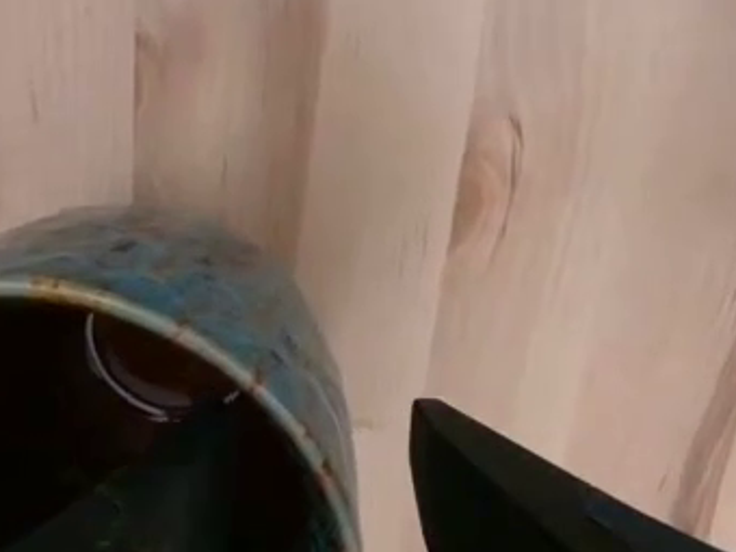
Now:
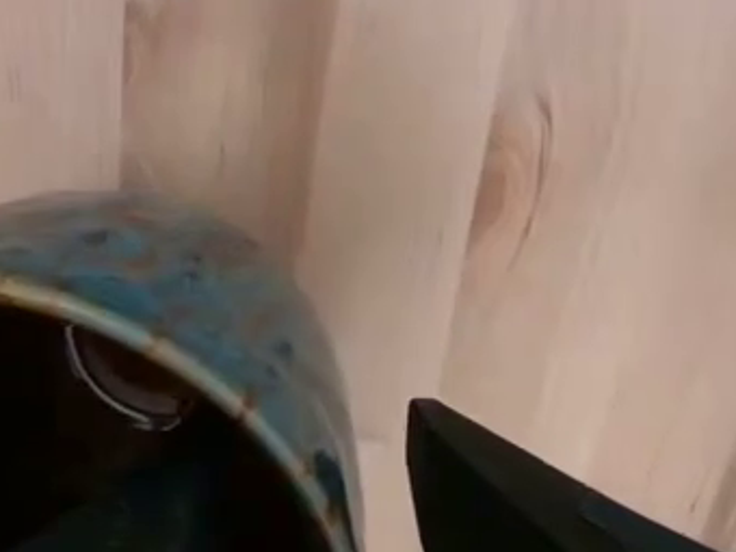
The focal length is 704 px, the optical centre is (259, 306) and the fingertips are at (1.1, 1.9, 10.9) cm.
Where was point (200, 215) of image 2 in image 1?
[207, 224]
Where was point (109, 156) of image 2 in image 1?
[122, 175]
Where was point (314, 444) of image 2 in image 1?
[314, 414]
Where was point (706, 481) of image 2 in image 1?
[673, 461]
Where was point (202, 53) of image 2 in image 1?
[205, 76]
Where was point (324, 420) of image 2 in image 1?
[321, 397]
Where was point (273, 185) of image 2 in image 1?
[271, 195]
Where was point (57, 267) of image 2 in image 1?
[98, 271]
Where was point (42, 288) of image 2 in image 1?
[89, 289]
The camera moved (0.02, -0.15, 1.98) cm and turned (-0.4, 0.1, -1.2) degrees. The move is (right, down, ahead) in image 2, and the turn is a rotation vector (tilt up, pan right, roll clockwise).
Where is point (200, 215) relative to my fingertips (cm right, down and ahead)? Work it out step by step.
Same point in image 1: (207, 224)
Lens distortion: small
Corrected for the turn = (207, 224) rotated by (0.4, -0.1, 1.2) degrees = (208, 218)
Disparity in x = 208 - 200 = 8 px, too small to triangulate
Estimated depth: about 18.7 cm
Right of the camera = (x - centre x) * depth / focal length = (200 - 259) * 18.7 / 704 = -1.6 cm
Down from the camera = (y - centre y) * depth / focal length = (215 - 306) * 18.7 / 704 = -2.4 cm
Offset = (right, down, depth) - fingertips = (-1.6, -2.4, 18.7) - (1.1, 1.9, 10.9) = (-2.7, -4.3, 7.8) cm
Would the fingertips close on that exact spot? no
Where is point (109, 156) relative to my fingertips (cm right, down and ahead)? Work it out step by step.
Same point in image 1: (122, 175)
Lens distortion: small, but the point shifts too little to triangulate reliably
Estimated depth: about 19.5 cm
Right of the camera = (x - centre x) * depth / focal length = (109 - 259) * 19.5 / 704 = -4.2 cm
Down from the camera = (y - centre y) * depth / focal length = (156 - 306) * 19.5 / 704 = -4.2 cm
Offset = (right, down, depth) - fingertips = (-4.2, -4.2, 19.5) - (1.1, 1.9, 10.9) = (-5.3, -6.1, 8.6) cm
Would the fingertips close on that exact spot? no
